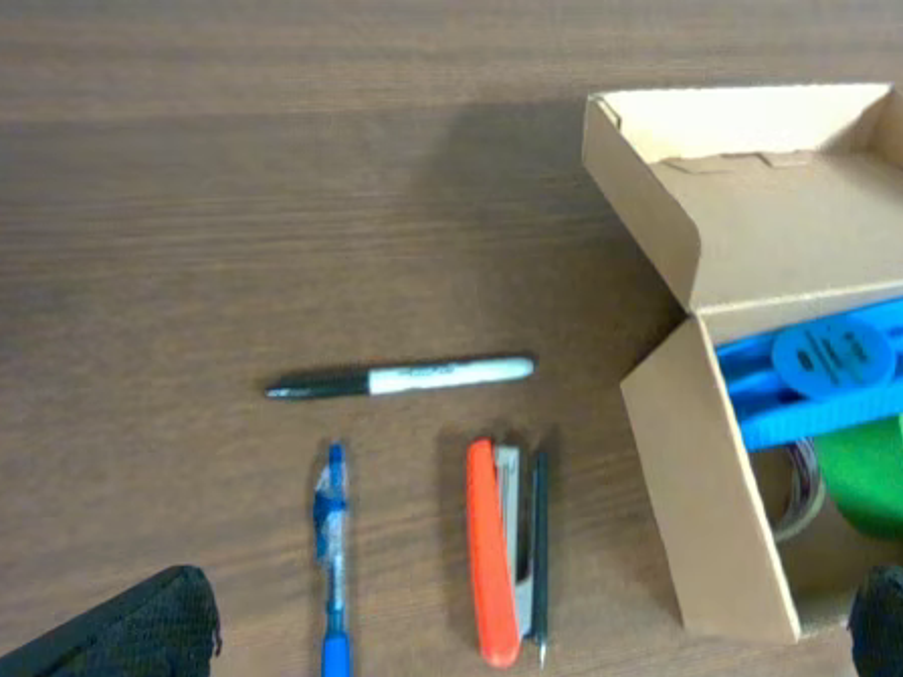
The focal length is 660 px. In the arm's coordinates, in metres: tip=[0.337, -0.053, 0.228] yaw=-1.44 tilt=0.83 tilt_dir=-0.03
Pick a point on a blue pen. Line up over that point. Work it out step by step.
Blue pen: at (330, 488)
Spot straight below the gripper: (450, 606)
Error right in the image ~ -0.061 m
Error up in the image ~ 0.052 m
Image right, in the arm's axes = (cos(yaw), sin(yaw)) = (cos(-1.44), sin(-1.44)) = (0.130, -0.991)
Image up, in the arm's axes = (-sin(yaw), cos(yaw)) = (0.991, 0.130)
Move = error right * image right + error up * image up = -0.061 * (0.130, -0.991) + 0.052 * (0.991, 0.130) = (0.044, 0.067) m
Target = tip + move = (0.337, -0.053) + (0.044, 0.067) = (0.381, 0.014) m
Length of the move = sqrt(0.044**2 + 0.067**2) = 0.080 m
Lined up already (within 0.02 m)? 0.080 >= 0.02, so no
